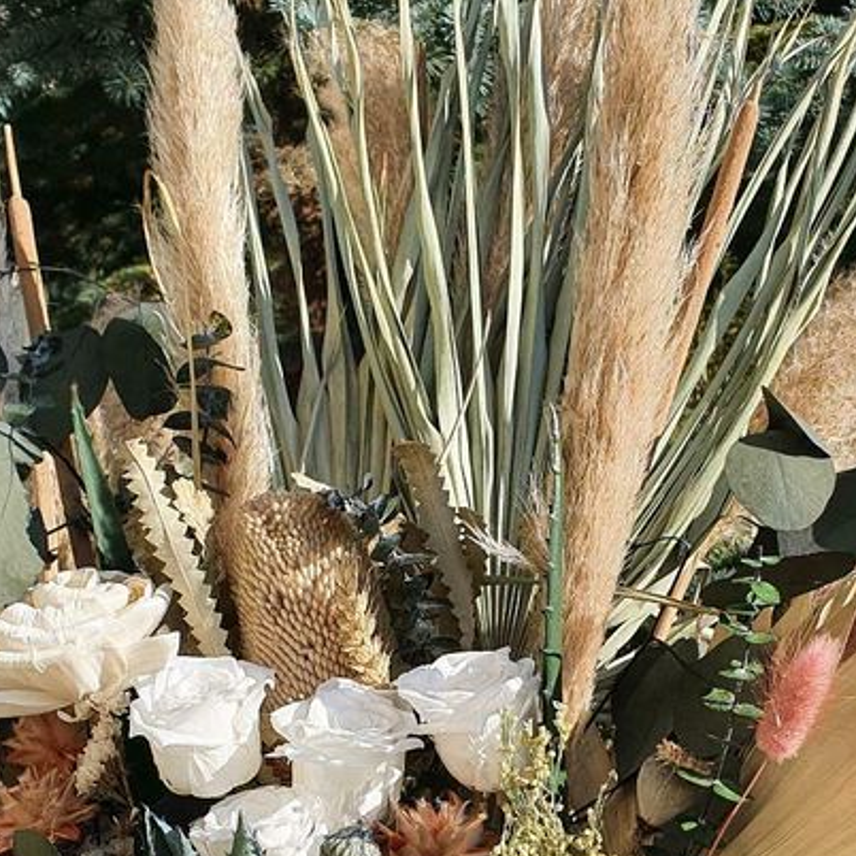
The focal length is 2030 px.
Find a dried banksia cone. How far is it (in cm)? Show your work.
Location: (305, 593)
Edge pixels: (258, 499), (350, 680)
Apparent size = sqrt((350 - 258)^2 + (680 - 499)^2) = 203 px
Real size ≈ 7.3 cm
Distance = focal length * real size / apparent size = 2030 * 7.3 / 203 = 73.0 cm
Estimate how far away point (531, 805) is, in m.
0.66
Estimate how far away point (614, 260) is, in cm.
66.2
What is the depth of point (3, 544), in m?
0.73
